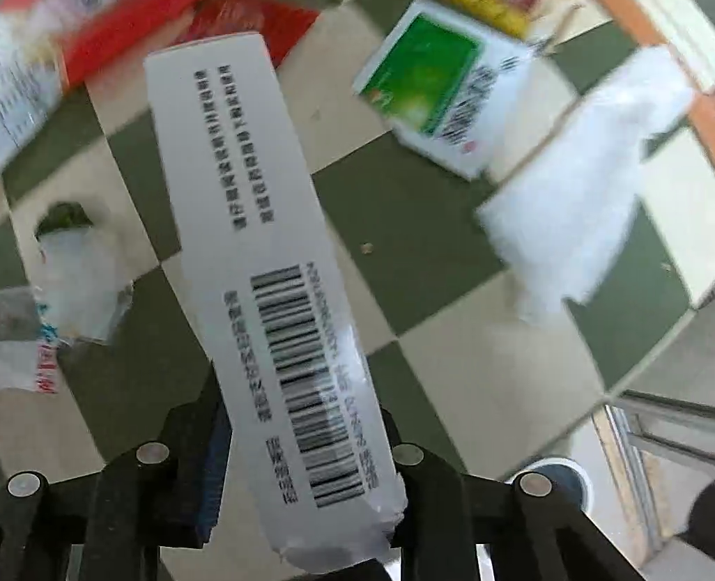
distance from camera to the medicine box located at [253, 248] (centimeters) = 7.0
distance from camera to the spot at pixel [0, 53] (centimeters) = 24.2
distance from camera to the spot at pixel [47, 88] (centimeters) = 23.7
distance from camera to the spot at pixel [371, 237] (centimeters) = 22.9
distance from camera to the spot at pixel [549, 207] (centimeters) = 22.5
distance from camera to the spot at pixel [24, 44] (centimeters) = 24.3
